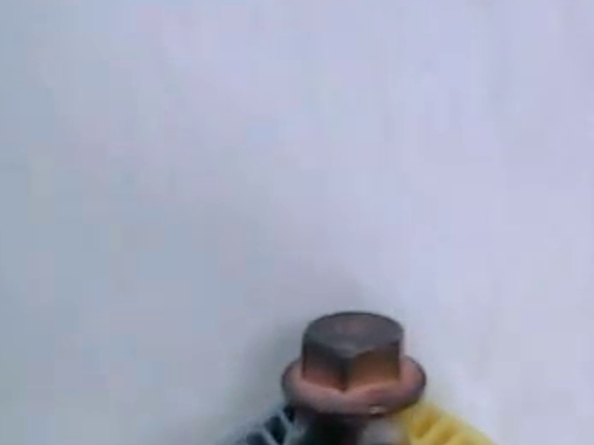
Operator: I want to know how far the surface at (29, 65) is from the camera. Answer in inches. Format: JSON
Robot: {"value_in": 5.7}
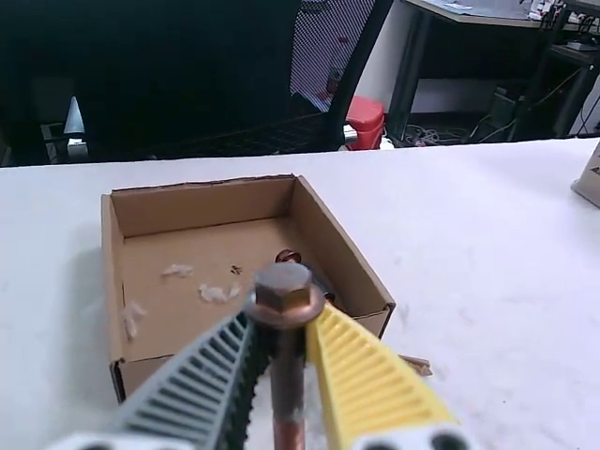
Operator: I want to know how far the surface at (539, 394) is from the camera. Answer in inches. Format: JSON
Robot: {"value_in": 10.0}
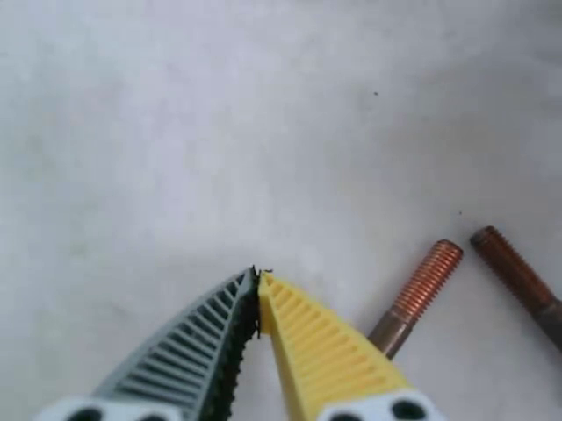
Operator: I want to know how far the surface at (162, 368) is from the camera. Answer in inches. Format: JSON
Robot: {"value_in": 3.4}
